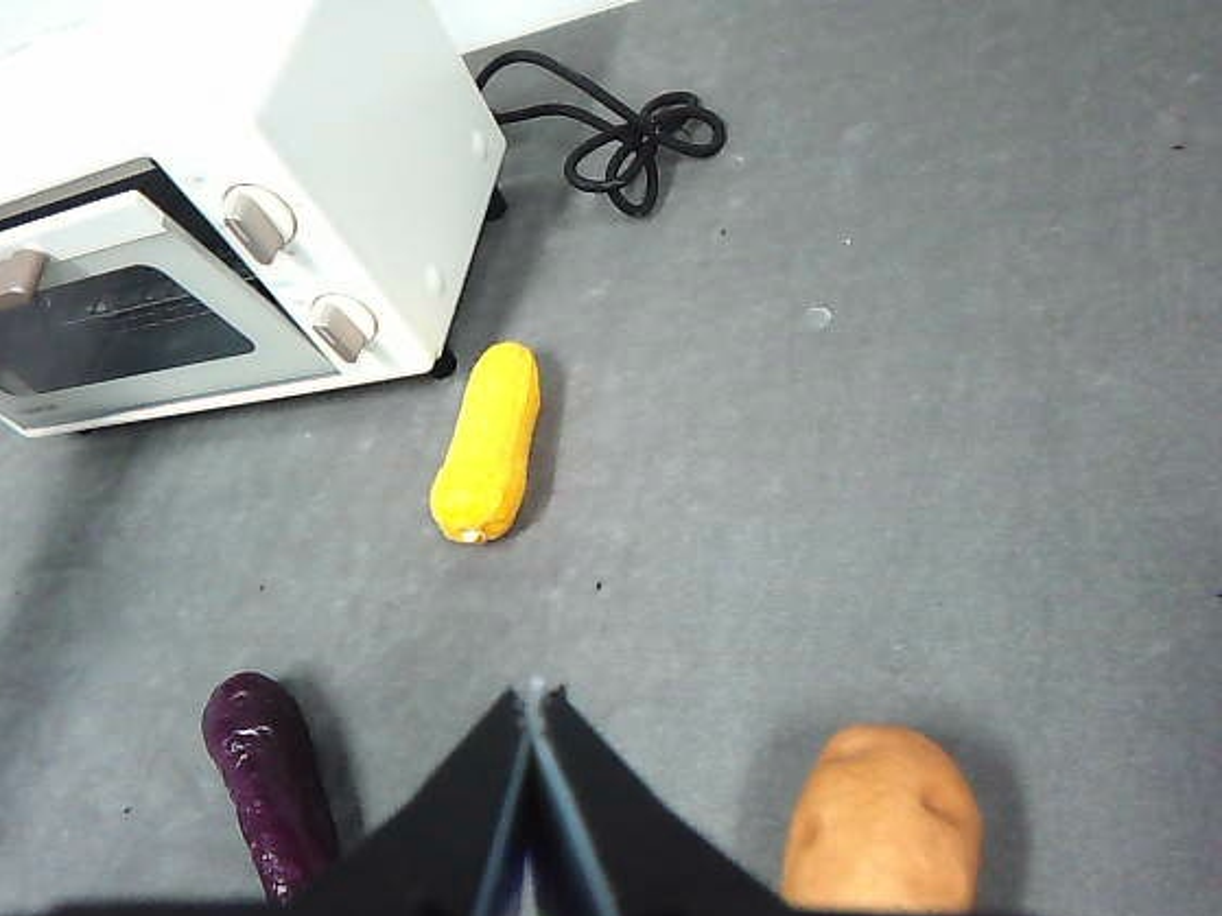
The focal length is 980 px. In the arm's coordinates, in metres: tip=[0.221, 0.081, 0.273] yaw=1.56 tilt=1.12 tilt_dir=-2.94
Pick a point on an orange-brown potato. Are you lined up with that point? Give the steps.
Orange-brown potato: at (884, 825)
Spot straight below the gripper: below the picture
Gap right in the picture ~ 0.032 m
Gap up in the picture ~ 0.059 m
Picture right, in the arm's axes = (cos(yaw), sin(yaw)) = (cos(1.56), sin(1.56)) = (0.011, 1.000)
Picture up, in the arm's axes = (-sin(yaw), cos(yaw)) = (-1.000, 0.011)
Move = gap right * picture right + gap up * picture up = 0.032 * (0.011, 1.000) + 0.059 * (-1.000, 0.011) = (-0.059, 0.033) m
Goal = tip + move = (0.221, 0.081) + (-0.059, 0.033) = (0.162, 0.114) m
Length of the move = sqrt((-0.059)**2 + 0.033**2) = 0.068 m
Lined up (within 0.02 m)? 0.068 >= 0.02, so no
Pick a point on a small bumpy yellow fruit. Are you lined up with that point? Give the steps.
Small bumpy yellow fruit: at (482, 482)
Spot straight below the gripper: below the picture
Gap right in the picture ~ -0.121 m
Gap up in the picture ~ 0.267 m
Picture right, in the arm's axes = (cos(yaw), sin(yaw)) = (cos(1.56), sin(1.56)) = (0.011, 1.000)
Picture up, in the arm's axes = (-sin(yaw), cos(yaw)) = (-1.000, 0.011)
Move = gap right * picture right + gap up * picture up = -0.121 * (0.011, 1.000) + 0.267 * (-1.000, 0.011) = (-0.268, -0.118) m
Goal = tip + move = (0.221, 0.081) + (-0.268, -0.118) = (-0.047, -0.037) m
Length of the move = sqrt((-0.268)**2 + (-0.118)**2) = 0.293 m
Lined up (within 0.02 m)? 0.293 >= 0.02, so no
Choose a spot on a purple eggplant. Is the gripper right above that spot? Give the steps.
Purple eggplant: at (252, 722)
Spot straight below the gripper: below the picture
Gap right in the picture ~ -0.240 m
Gap up in the picture ~ 0.161 m
Picture right, in the arm's axes = (cos(yaw), sin(yaw)) = (cos(1.56), sin(1.56)) = (0.011, 1.000)
Picture up, in the arm's axes = (-sin(yaw), cos(yaw)) = (-1.000, 0.011)
Move = gap right * picture right + gap up * picture up = -0.240 * (0.011, 1.000) + 0.161 * (-1.000, 0.011) = (-0.164, -0.238) m
Goal = tip + move = (0.221, 0.081) + (-0.164, -0.238) = (0.057, -0.157) m
Length of the move = sqrt((-0.164)**2 + (-0.238)**2) = 0.289 m
Lined up (within 0.02 m)? 0.289 >= 0.02, so no
